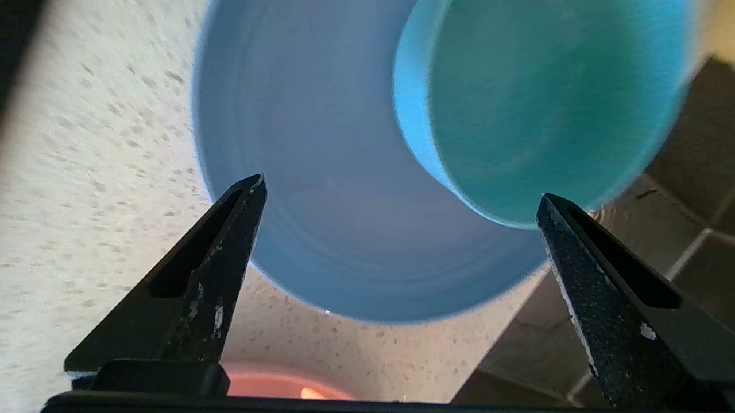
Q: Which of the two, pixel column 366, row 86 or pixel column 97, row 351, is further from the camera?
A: Pixel column 366, row 86.
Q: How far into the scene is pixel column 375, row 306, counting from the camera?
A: 19.6 cm.
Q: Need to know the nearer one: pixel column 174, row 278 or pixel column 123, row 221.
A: Pixel column 174, row 278.
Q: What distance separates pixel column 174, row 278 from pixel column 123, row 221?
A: 9.6 cm.
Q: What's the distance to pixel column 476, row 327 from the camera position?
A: 23.5 cm.
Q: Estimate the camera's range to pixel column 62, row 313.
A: 15.8 cm.
